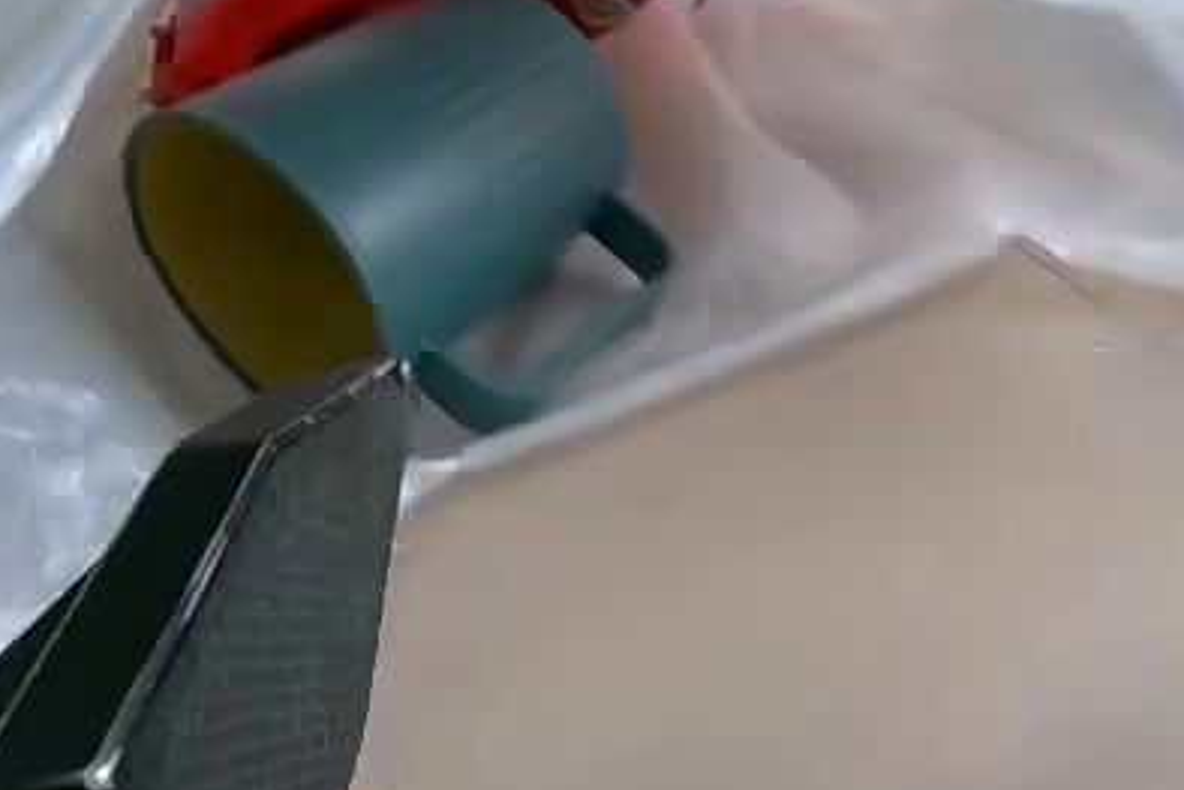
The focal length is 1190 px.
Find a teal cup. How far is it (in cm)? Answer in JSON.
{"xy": [353, 199], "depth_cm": 23.5}
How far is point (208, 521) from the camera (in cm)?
6.7
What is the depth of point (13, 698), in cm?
5.8
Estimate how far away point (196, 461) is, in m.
0.072
